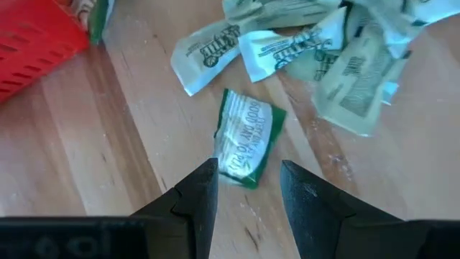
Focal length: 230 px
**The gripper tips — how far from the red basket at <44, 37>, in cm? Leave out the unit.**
12.1

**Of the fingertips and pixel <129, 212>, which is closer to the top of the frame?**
the fingertips

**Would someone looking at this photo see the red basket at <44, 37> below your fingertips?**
no

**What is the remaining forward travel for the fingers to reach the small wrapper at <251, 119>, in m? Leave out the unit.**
0.031

